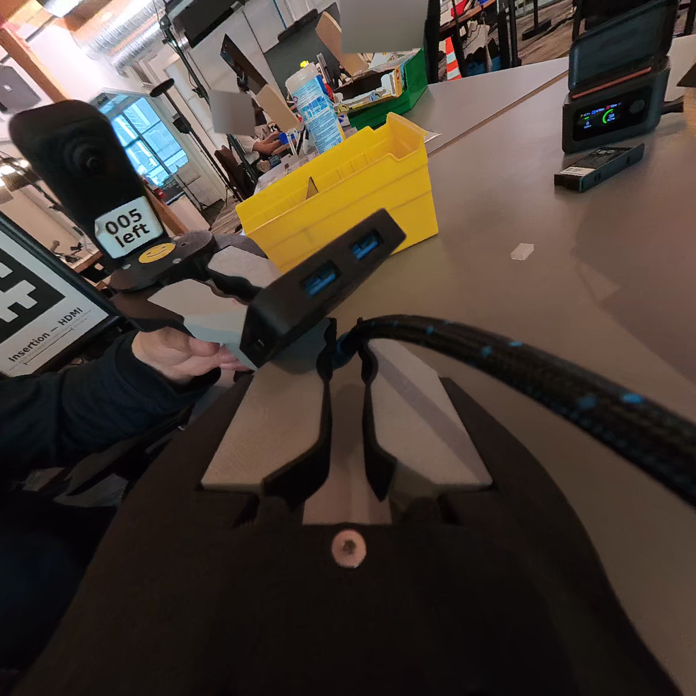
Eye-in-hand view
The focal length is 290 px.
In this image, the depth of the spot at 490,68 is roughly 3.197 m.
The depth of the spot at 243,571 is 0.047 m.
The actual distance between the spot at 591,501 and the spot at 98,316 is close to 0.782 m.
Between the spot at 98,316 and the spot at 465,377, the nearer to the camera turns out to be the spot at 465,377.
